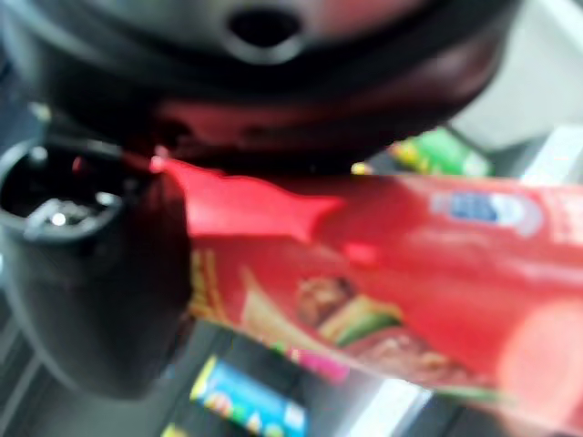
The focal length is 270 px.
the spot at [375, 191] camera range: 3 in.
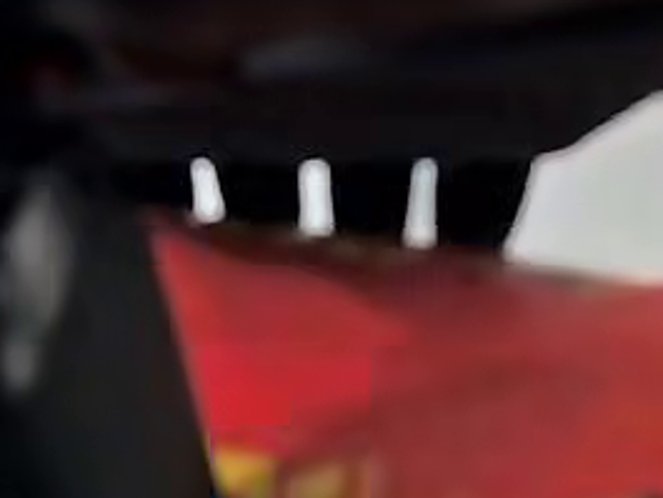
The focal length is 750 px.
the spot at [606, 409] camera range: 3 in.
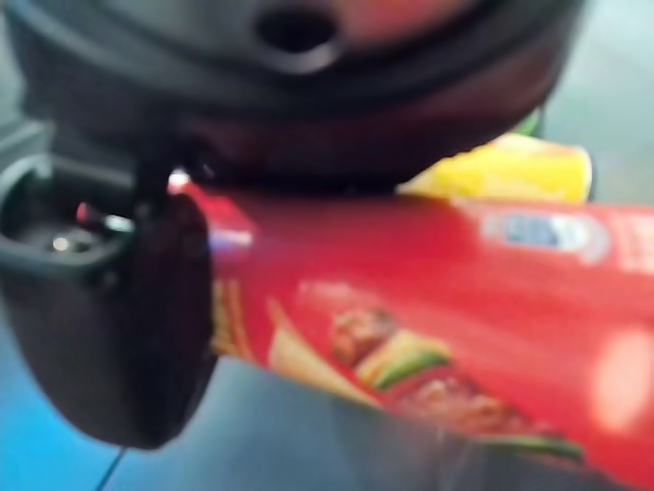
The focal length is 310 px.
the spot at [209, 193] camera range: 4 in.
